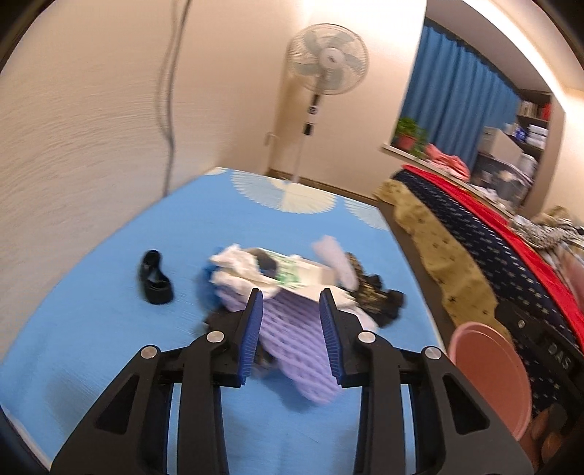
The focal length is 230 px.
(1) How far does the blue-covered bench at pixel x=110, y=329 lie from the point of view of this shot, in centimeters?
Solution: 14.6cm.
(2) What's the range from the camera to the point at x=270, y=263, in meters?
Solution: 0.210m.
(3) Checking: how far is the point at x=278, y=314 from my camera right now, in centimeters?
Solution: 18.9cm.
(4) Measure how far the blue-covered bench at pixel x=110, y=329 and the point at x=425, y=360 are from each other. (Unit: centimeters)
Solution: 23.7cm.
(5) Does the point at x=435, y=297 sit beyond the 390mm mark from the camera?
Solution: Yes.
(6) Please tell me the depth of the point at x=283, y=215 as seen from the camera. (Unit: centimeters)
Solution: 43.4cm.
